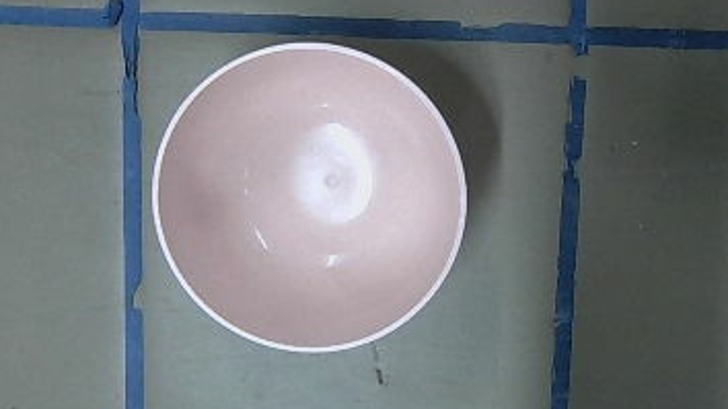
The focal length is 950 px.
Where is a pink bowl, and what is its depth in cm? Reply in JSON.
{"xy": [309, 190], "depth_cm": 50.7}
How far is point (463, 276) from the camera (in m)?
0.523
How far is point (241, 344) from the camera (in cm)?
52.9
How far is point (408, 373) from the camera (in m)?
0.531
